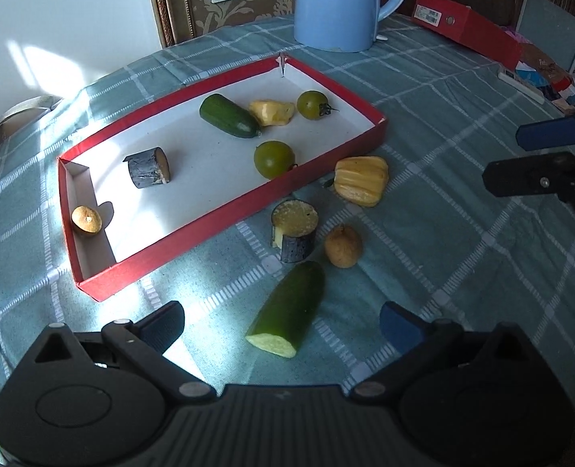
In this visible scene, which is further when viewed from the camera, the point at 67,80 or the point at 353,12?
the point at 67,80

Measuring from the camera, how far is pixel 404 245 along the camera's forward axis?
0.237 metres

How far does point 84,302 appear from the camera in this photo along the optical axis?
204 mm

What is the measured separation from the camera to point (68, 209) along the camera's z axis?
8.92 inches

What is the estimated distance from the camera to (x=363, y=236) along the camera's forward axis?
0.240 metres

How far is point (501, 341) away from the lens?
2.72 inches

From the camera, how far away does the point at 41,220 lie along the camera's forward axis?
0.247 metres

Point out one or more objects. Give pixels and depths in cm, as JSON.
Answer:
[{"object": "dark stub", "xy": [295, 236], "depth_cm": 20.3}, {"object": "little brown fruit", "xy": [342, 246], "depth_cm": 21.1}]

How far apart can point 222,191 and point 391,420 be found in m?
0.239

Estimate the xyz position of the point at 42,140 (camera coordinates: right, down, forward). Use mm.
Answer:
(-372, -141, 325)

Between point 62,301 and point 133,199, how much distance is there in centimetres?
11.8

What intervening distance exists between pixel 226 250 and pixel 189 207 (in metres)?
0.056

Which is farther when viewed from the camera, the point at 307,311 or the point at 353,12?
the point at 353,12

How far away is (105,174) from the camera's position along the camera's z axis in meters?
0.278

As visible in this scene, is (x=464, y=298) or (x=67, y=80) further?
(x=67, y=80)

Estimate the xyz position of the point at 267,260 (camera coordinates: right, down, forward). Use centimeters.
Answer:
(-1.6, 2.0, 23.0)

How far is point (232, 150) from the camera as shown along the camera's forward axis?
290 mm

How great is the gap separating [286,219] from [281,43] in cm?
40.3
